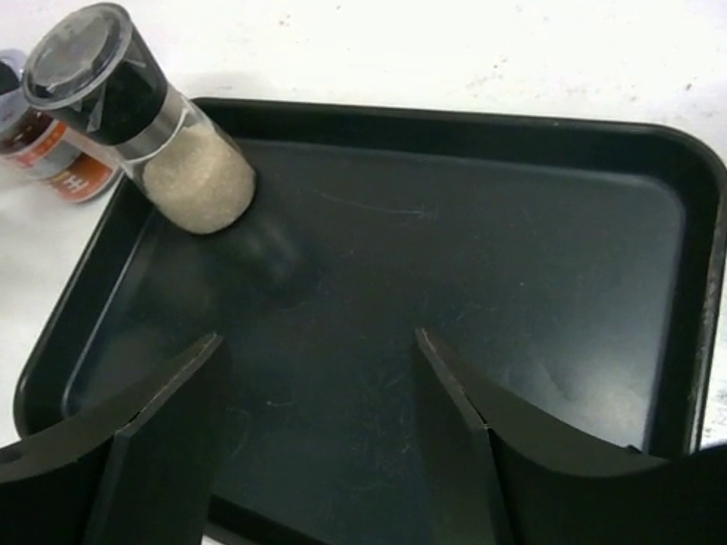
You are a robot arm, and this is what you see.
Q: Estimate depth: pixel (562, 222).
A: 296 mm
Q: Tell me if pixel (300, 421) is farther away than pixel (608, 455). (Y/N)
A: Y
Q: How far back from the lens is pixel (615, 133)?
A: 283 mm
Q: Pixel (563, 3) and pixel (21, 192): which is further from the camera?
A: Pixel (21, 192)
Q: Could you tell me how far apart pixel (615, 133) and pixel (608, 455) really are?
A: 246 mm
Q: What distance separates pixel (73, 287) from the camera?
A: 351 mm
